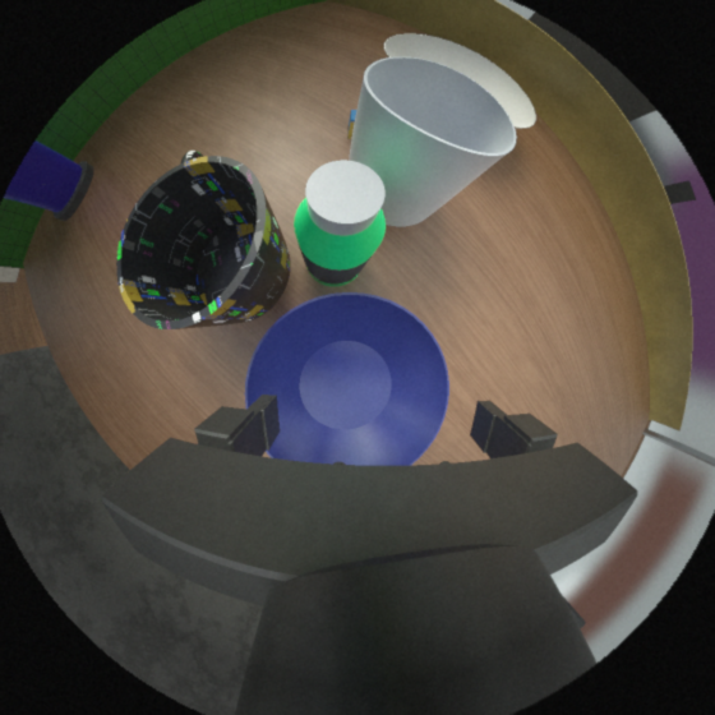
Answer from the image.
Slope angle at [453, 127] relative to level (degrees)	89
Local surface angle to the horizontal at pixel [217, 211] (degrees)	89
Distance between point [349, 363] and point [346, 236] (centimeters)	11.4
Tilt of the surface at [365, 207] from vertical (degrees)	90
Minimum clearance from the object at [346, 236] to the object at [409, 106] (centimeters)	2.2
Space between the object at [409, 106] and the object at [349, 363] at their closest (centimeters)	6.7
